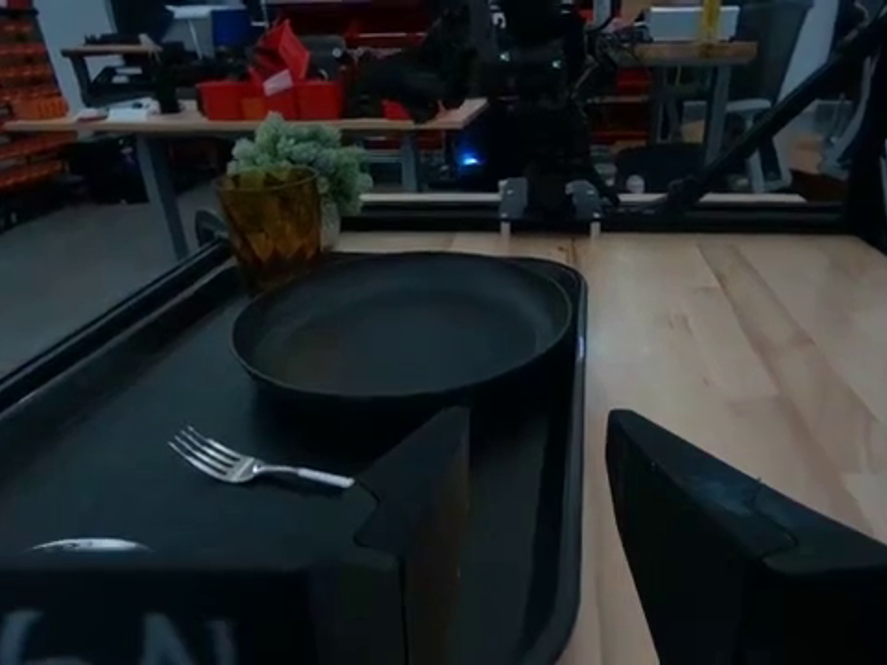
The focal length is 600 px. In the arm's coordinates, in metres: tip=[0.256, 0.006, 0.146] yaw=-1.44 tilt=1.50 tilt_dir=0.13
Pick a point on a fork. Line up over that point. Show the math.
Fork: pixel (250, 468)
Where the gripper would land: below the picture
Gap right in the picture ≈ -0.153 m
Gap up in the picture ≈ 0.192 m
Picture right, in the arm's axes = (cos(yaw), sin(yaw)) = (cos(-1.44), sin(-1.44)) = (0.130, -0.991)
Picture up, in the arm's axes = (-sin(yaw), cos(yaw)) = (0.991, 0.130)
Move = gap right × picture right + gap up × picture up = -0.153 × (0.130, -0.991) + 0.192 × (0.991, 0.130) = (0.170, 0.177) m
Goal = tip + move = (0.256, 0.006) + (0.170, 0.177) = (0.426, 0.183) m
Distance to move = √(0.170² + 0.177²) = 0.245 m
Lined up before moving (within 0.02 m)? 0.245 ≥ 0.02, so no
